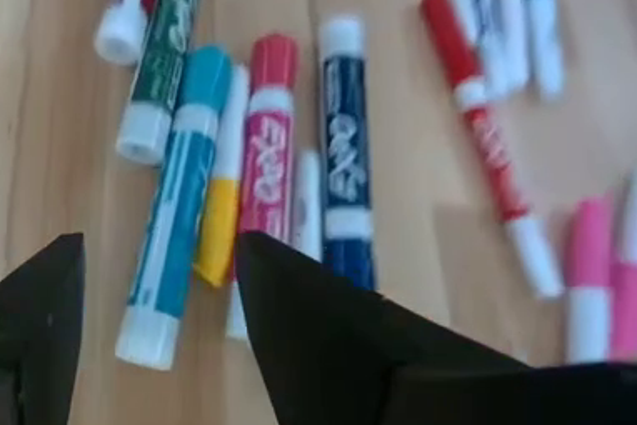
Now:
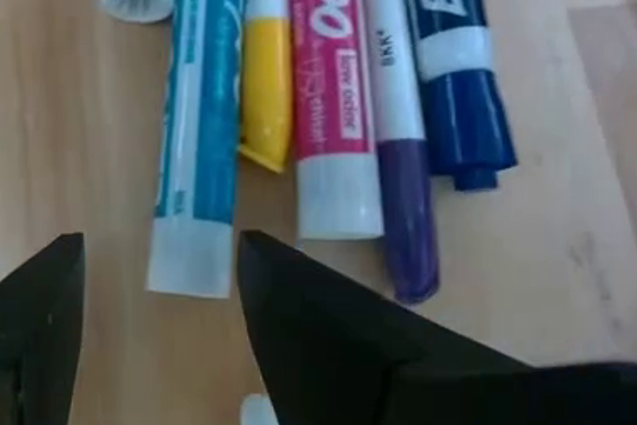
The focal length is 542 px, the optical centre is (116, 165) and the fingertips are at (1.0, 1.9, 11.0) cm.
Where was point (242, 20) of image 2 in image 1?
[208, 178]
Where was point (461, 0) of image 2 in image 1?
[354, 189]
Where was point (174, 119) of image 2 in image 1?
[152, 237]
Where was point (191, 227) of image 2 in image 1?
[152, 315]
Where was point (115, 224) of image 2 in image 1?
[98, 305]
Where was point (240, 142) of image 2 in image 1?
[195, 261]
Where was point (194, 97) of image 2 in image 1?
[168, 224]
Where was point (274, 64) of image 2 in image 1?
[226, 211]
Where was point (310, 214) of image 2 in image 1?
[235, 320]
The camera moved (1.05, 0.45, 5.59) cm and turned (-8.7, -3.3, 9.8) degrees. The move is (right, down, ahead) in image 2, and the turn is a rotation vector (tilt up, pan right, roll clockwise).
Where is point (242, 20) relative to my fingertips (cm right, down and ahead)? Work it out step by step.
Match in image 1: (208, 178)
Lens distortion: small
Without the rotation = (208, 178) rotated by (8.7, 3.3, -9.8) degrees = (235, 76)
Parallax in y = 76 - 20 = 56 px
Pixels from centre = 76 - 165 = -89 px
Depth = (focal length * move down - pixels from centre * move ahead) / parallax = (542 * 0.45 - (-89) * 5.59) / 56 = (243.9 - (-497.51)) / 56 = 741.41 / 56 = 13.2 cm
Right of the camera = (x - centre x) * depth / focal length = (242 - 116) * 13.2 / 542 = 3.1 cm
Down from the camera = (y - centre y) * depth / focal length = (20 - 165) * 13.2 / 542 = -3.5 cm
Offset = (right, down, depth) - fingertips = (3.1, -3.5, 13.2) - (1.0, 1.9, 11.0) = (2.1, -5.4, 2.2) cm
Between the fingers? no
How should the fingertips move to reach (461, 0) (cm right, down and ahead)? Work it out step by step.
Match in image 1: (354, 189)
Lens distortion: small
Without the rotation = (354, 189) rotated by (8.7, 3.3, -9.8) degrees = (388, 61)
Parallax in x = 388 - 461 = -73 px
Pixels from centre = 388 - 116 = 272 px
Depth = (focal length * move right - pixels from centre * move ahead) / parallax = (542 * 1.05 - 272 * 5.59) / (-73) = (569.1 - 1520.48) / (-73) = -951.38 / (-73) = 13.0 cm
Right of the camera = (x - centre x) * depth / focal length = (461 - 116) * 13.0 / 542 = 8.3 cm
Down from the camera = (y - centre y) * depth / focal length = (0 - 165) * 13.0 / 542 = -4.0 cm
Offset = (right, down, depth) - fingertips = (8.3, -4.0, 13.0) - (1.0, 1.9, 11.0) = (7.3, -5.9, 2.0) cm
Between the fingers? no
